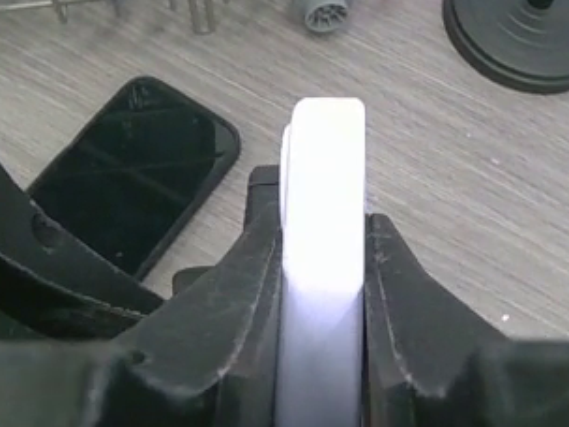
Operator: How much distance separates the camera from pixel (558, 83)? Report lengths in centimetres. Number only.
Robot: 42.1
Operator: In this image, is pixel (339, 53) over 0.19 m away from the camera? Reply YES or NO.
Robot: YES.
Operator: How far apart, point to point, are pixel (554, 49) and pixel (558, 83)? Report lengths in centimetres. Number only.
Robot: 2.1
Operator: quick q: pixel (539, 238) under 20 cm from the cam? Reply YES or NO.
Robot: NO.
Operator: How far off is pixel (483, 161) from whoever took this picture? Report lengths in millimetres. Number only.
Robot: 410
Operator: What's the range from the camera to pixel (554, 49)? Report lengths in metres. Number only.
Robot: 0.422
